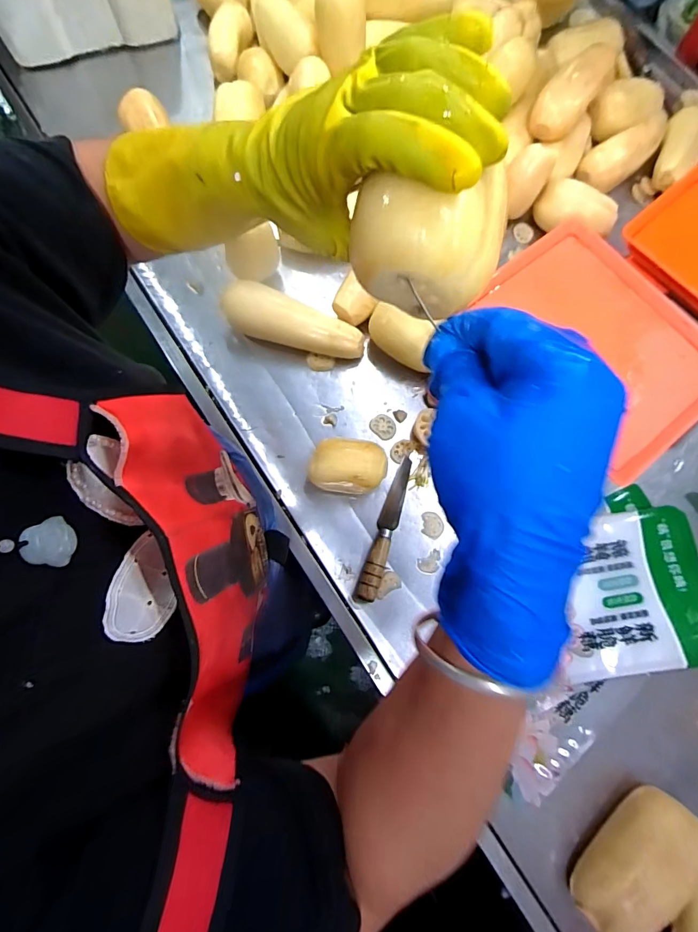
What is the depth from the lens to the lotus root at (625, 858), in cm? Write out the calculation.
Edges: (640, 785), (640, 931)
True span parallel to the image plane ≈ 15.7 cm
Span in the image = 931 - 785 = 146 px
Focal length ≈ 420 px
Distance = focal length · true span / span in the image = 420 · 15.7 / 146 = 45.2 cm
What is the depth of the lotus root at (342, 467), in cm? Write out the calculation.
Edges: (307, 467), (387, 467)
True span parallel to the image plane ≈ 10.9 cm
Span in the image = 387 - 307 = 80 px
Distance = focal length · true span / span in the image = 420 · 10.9 / 80 = 57.2 cm
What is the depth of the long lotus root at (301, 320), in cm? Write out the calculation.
Edges: (221, 295), (361, 357)
True span parallel to the image plane ≈ 22.7 cm
Span in the image = √((361 - 221)² + (357 - 295)²) = 153 px
Distance = focal length · true span / span in the image = 420 · 22.7 / 153 = 62.3 cm
